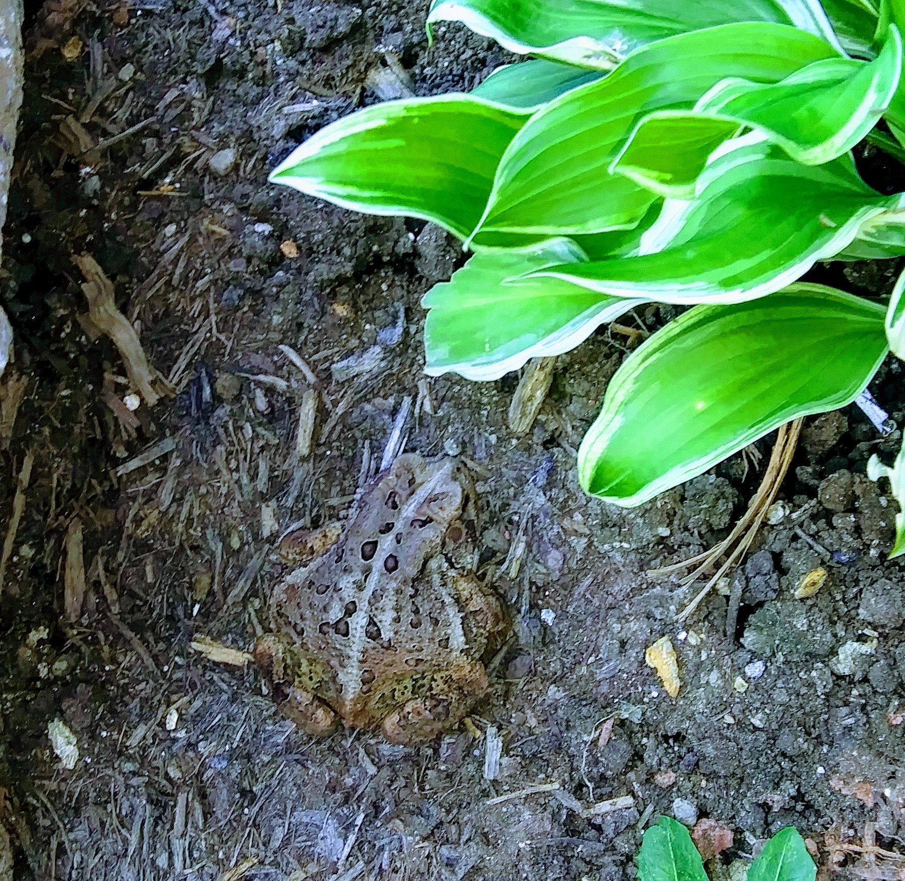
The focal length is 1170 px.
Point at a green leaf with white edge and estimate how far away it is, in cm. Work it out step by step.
Location: (606, 118)
Opposite edges: (474, 240), (783, 25)
Size in pixels = sqrt((783 - 474)**2 + (240 - 25)**2) = 376 px
Real size ~ 8.5 cm
Distance = focal length * real size / size in pixels = 1170 * 8.5 / 376 = 26.4 cm
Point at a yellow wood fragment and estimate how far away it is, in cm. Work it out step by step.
Location: (220, 652)
Opposite edges: (191, 642), (248, 661)
Size in pixels = sqrt((248 - 191)**2 + (661 - 642)**2) = 60 px
Real size ~ 1.8 cm
Distance = focal length * real size / size in pixels = 1170 * 1.8 / 60 = 35.1 cm
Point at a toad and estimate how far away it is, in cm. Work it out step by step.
Location: (388, 611)
Opposite edges: (323, 733), (450, 459)
Size in pixels = sqrt((450 - 323)**2 + (733 - 459)**2) = 302 px
Real size ~ 9.1 cm
Distance = focal length * real size / size in pixels = 1170 * 9.1 / 302 = 35.3 cm
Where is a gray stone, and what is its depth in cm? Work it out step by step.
Location: (435, 253)
Opposite edges: (432, 224), (439, 280)
Size in pixels = sqrt((439 - 432)**2 + (280 - 224)**2) = 56 px
Real size ~ 1.7 cm
Distance = focal length * real size / size in pixels = 1170 * 1.7 / 56 = 35.5 cm
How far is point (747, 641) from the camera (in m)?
0.329
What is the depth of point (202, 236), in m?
0.353
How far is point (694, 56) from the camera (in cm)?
25.8
